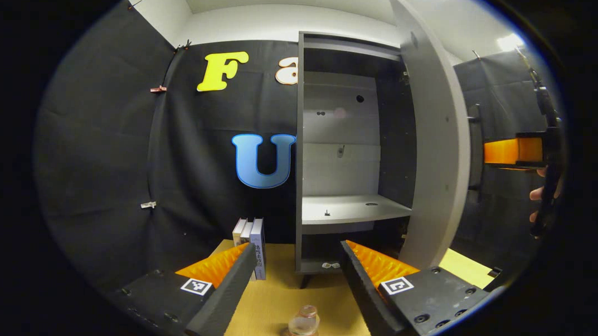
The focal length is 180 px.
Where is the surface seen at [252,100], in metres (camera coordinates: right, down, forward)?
(-0.239, -0.393, 0.836)

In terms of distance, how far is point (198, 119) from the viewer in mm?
799

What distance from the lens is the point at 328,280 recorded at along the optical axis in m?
0.553

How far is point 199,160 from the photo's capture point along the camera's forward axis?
80.6 cm

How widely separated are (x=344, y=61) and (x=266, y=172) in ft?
2.138

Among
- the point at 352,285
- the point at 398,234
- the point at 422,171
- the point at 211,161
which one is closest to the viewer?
the point at 352,285

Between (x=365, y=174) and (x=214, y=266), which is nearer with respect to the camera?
(x=214, y=266)

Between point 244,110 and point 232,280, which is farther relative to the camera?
point 244,110

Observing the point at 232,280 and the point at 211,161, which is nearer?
the point at 232,280

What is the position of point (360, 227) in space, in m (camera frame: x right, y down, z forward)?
(0.274, 0.299, 0.718)

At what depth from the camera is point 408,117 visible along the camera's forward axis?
48.3cm

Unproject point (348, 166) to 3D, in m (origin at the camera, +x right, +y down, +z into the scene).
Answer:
(0.206, -0.004, 0.718)

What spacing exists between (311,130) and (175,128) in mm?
704

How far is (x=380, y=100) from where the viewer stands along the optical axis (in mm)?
666

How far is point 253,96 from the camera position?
2.747ft

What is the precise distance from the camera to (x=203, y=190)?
816 mm

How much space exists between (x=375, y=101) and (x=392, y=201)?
1.622 ft

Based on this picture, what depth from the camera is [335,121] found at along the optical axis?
704mm

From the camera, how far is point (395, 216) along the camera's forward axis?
0.450 metres

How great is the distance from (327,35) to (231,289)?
0.677 metres

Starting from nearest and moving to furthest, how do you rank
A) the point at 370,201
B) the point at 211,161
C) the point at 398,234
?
the point at 398,234
the point at 370,201
the point at 211,161

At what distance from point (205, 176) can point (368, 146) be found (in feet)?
2.588

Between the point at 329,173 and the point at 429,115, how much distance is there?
46.0 centimetres
